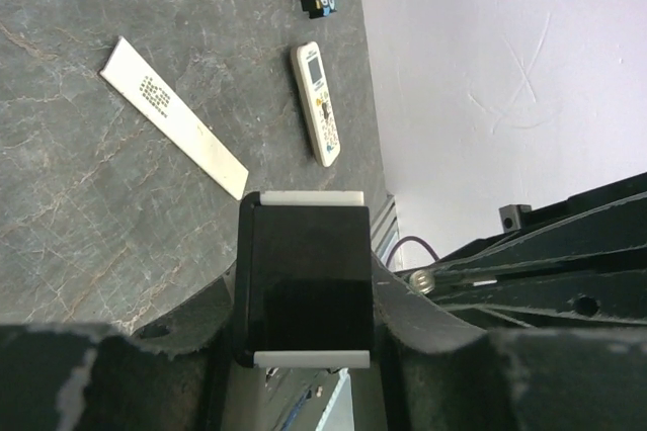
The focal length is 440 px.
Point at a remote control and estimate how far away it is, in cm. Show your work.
Location: (308, 66)
Endpoints: (303, 45), (330, 165)
Size in the image = √((330 - 303)² + (165 - 45)²) = 123 px
Physical size ≈ 13.0 cm
Depth = focal length · physical size / size in the image = 440 · 13.0 / 123 = 46.5 cm
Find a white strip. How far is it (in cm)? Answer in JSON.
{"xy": [129, 74], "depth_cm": 25.3}
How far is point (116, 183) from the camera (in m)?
0.250
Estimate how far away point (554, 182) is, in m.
0.724
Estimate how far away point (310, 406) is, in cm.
46.1
